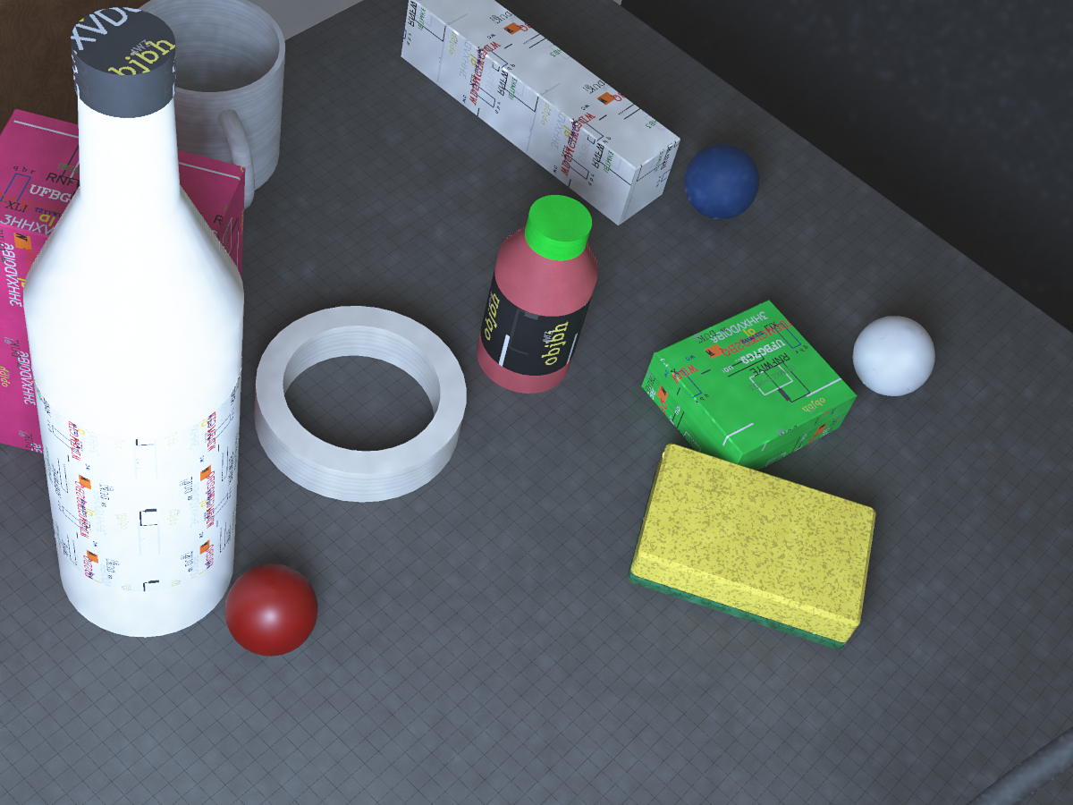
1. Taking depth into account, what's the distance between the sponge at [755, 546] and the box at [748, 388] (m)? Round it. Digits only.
0.09
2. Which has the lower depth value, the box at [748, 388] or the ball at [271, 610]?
ball
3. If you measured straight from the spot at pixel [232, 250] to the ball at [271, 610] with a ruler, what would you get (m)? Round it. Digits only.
0.15
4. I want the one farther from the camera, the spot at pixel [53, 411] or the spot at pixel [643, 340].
spot at pixel [643, 340]
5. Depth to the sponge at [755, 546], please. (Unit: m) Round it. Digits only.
0.72
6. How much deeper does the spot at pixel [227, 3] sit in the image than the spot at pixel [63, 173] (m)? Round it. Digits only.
0.20
